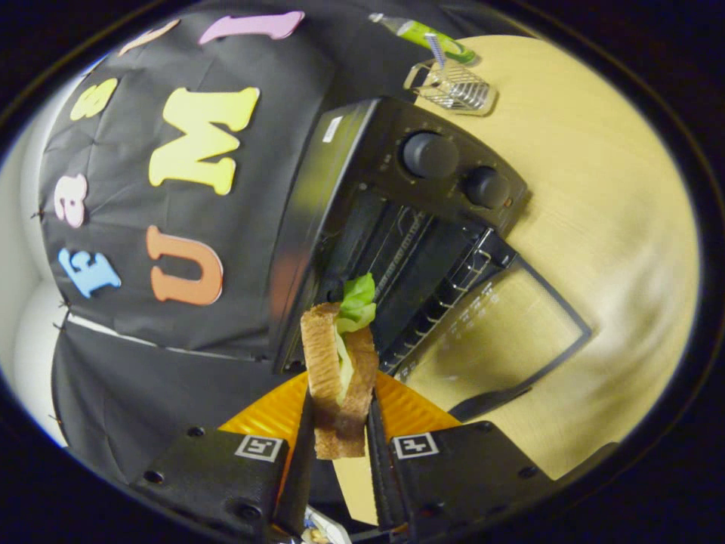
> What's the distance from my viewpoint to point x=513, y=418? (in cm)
17.4 cm.
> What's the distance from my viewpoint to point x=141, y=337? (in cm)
68.2 cm.
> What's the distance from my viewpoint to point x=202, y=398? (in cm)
65.5 cm.
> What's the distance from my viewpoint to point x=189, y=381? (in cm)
68.3 cm.
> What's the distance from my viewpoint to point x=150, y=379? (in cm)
59.3 cm.
